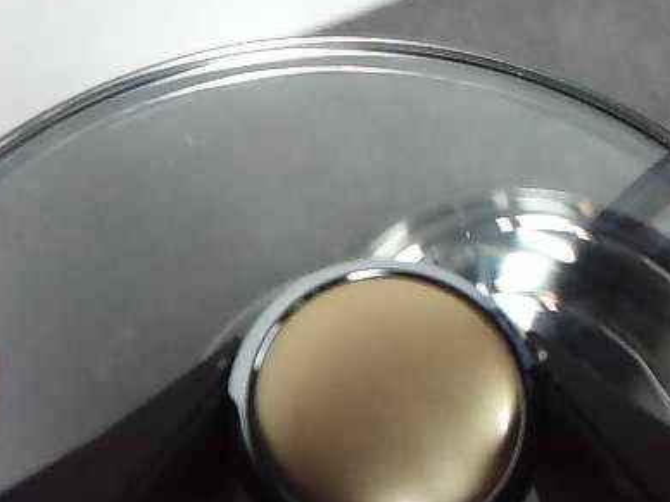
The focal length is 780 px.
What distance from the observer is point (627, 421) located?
9.7 cm

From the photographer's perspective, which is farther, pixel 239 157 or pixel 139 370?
pixel 239 157

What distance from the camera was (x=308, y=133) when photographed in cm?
20.4

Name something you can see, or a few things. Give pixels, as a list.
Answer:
- glass lid [166,221]

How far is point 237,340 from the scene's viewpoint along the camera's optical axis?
0.430 ft

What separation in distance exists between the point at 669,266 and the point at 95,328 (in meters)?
0.131

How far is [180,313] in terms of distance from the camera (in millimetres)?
185

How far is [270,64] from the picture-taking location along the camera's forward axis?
0.693ft

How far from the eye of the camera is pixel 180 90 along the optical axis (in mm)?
208

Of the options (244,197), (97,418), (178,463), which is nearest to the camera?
(178,463)

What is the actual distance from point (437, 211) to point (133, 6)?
50.3 centimetres

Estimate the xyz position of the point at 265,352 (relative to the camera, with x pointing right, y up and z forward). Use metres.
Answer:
(-0.010, -0.014, 0.110)

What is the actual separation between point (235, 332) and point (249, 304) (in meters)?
0.014

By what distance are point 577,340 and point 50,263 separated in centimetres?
12.3

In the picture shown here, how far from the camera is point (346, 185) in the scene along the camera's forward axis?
198 millimetres

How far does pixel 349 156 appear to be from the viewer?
20.1 centimetres

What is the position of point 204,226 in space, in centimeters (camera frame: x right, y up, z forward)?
(-3.2, 0.6, 19.4)

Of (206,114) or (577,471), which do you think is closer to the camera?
(577,471)
